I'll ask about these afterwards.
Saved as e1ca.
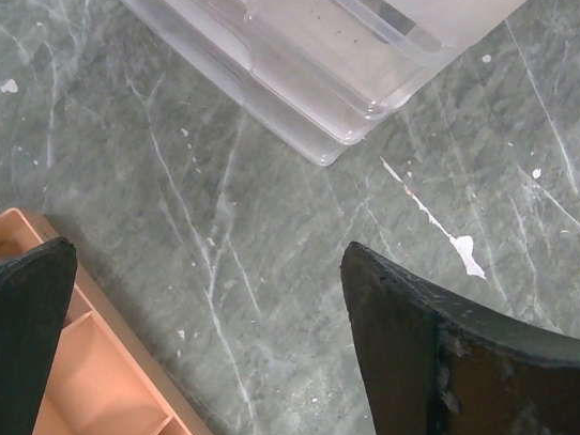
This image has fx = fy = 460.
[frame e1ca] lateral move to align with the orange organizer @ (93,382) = Left 77 millimeters
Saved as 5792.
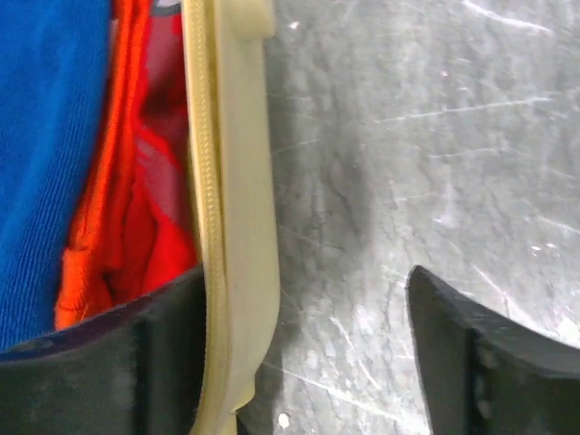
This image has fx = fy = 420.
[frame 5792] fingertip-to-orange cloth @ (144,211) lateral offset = Left 65 millimeters
